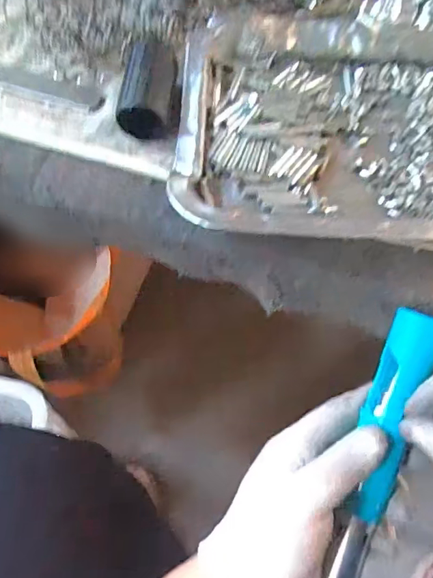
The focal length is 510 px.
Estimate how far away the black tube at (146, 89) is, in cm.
34.1
